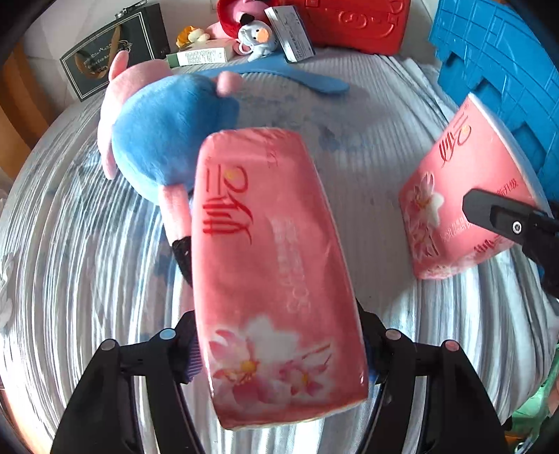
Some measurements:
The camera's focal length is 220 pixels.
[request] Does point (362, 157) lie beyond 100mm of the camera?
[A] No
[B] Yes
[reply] B
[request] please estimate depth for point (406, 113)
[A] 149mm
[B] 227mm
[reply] B
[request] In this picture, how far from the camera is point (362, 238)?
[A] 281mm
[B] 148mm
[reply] B
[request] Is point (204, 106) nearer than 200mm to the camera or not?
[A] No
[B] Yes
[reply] B
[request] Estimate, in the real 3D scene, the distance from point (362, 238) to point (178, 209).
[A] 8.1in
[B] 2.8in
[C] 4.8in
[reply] C
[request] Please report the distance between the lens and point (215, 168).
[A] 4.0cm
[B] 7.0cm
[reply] B
